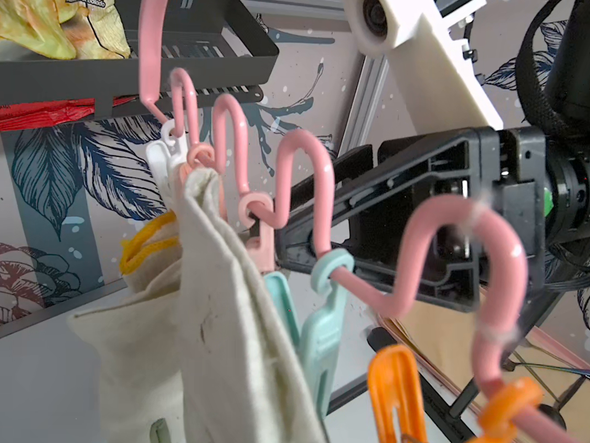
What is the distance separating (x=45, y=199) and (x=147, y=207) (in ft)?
0.503

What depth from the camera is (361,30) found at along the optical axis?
17.9cm

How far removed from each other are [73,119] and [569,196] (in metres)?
0.360

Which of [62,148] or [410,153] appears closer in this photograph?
[410,153]

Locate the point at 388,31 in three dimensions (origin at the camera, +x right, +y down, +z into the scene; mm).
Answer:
(41, -77, 162)

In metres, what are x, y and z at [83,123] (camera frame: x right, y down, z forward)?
(-0.284, -0.123, 0.498)

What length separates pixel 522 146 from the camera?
5.44 inches

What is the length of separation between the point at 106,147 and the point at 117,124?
3.7cm

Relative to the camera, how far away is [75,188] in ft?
1.741

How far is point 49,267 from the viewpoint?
553 millimetres

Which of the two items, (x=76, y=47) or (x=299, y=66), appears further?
(x=299, y=66)

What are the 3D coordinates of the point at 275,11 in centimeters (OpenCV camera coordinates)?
(-2.8, -28.4, 53.9)

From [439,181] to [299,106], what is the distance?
671mm

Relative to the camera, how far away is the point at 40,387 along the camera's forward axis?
45.6 centimetres

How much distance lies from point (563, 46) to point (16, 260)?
24.87 inches

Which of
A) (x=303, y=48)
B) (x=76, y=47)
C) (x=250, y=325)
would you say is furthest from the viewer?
(x=303, y=48)

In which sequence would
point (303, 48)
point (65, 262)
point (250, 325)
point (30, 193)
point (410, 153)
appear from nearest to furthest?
point (250, 325)
point (410, 153)
point (30, 193)
point (65, 262)
point (303, 48)

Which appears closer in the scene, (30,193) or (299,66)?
(30,193)

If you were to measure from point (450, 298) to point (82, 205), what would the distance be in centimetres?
55.4

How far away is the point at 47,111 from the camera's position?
311mm

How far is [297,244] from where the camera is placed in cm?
13.9

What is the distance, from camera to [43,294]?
1.838 ft

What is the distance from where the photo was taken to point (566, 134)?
0.189 meters
